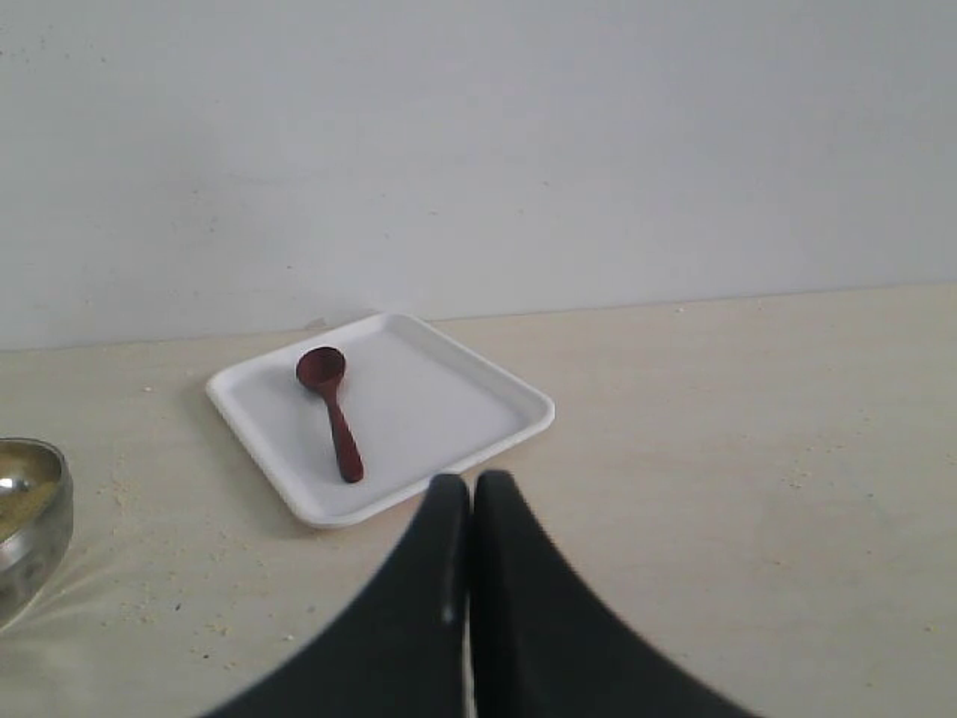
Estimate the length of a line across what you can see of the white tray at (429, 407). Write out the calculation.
Real size: about 19.4 cm
Opposite edges: (257, 463), (477, 355)
Size in pixels = sqrt((477 - 257)^2 + (463 - 355)^2) = 245 px
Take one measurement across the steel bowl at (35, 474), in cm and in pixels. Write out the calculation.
Real size: about 9.1 cm
Opposite edges: (36, 440), (36, 593)
Size in pixels = 593 - 440 = 153 px
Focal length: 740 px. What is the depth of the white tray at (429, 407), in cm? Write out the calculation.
Distance = focal length * real size / size in pixels = 740 * 19.4 / 245 = 58.6 cm
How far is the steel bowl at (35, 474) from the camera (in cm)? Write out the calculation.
Distance = focal length * real size / size in pixels = 740 * 9.1 / 153 = 44.0 cm
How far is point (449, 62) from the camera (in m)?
0.59
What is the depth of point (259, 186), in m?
0.65
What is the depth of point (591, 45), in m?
0.58
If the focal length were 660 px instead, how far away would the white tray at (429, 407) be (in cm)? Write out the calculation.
Distance = focal length * real size / size in pixels = 660 * 19.4 / 245 = 52.3 cm
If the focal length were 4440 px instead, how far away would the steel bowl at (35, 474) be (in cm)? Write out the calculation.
Distance = focal length * real size / size in pixels = 4440 * 9.1 / 153 = 264.1 cm
